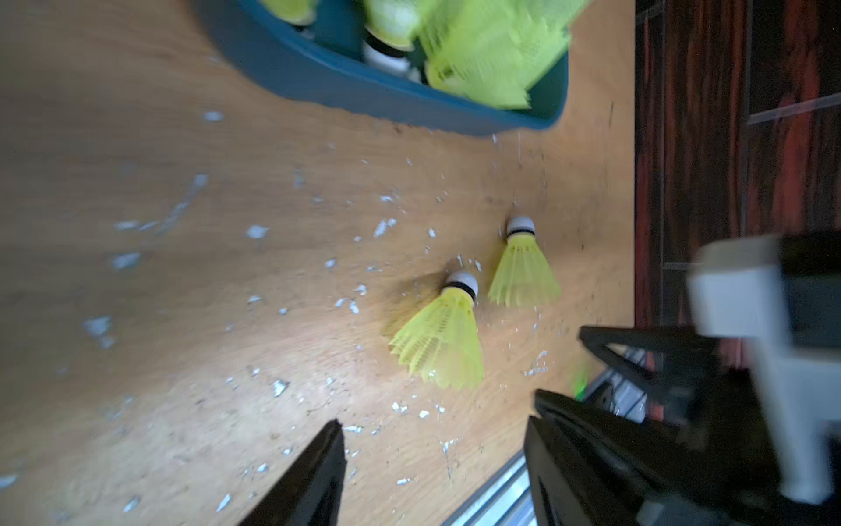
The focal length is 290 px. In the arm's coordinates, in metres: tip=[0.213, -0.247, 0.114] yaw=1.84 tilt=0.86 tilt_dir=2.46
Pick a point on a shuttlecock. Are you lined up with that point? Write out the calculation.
Shuttlecock: at (436, 344)
Going straight down, the gripper lands at: (304, 356)
Error right in the image ≈ 0.087 m
Error up in the image ≈ -0.006 m, ignoring height (the point only appears above the landing spot because of the viewpoint)
Image right, in the arm's axes = (cos(yaw), sin(yaw)) = (cos(1.84), sin(1.84)) = (-0.266, 0.964)
Image up, in the arm's axes = (-sin(yaw), cos(yaw)) = (-0.964, -0.266)
Move = error right * image right + error up * image up = 0.087 * (-0.266, 0.964) + (-0.006) * (-0.964, -0.266) = (-0.017, 0.085) m
Target = tip + move = (0.213, -0.247) + (-0.017, 0.085) = (0.196, -0.162) m
Distance to move = sqrt((-0.017)^2 + 0.085^2) = 0.087 m
Lined up (within 0.02 m)? 0.087 >= 0.02, so no
